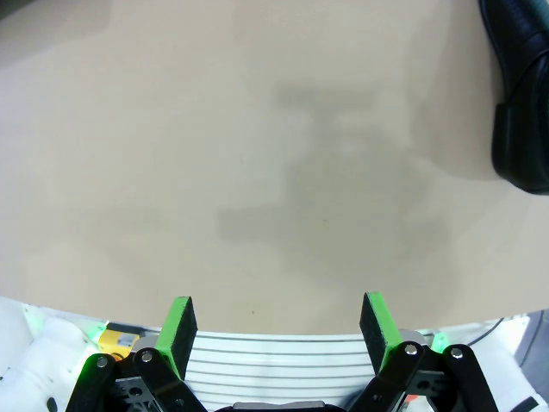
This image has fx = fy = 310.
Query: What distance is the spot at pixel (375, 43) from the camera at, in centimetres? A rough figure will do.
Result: ~23 centimetres
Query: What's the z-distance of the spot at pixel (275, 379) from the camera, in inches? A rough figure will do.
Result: ~20 inches
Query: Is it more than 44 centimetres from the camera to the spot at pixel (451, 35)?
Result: no
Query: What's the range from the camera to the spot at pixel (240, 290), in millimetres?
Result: ~304 millimetres
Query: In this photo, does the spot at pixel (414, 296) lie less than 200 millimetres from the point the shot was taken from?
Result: no
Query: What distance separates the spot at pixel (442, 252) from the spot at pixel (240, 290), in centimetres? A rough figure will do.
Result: ~21 centimetres
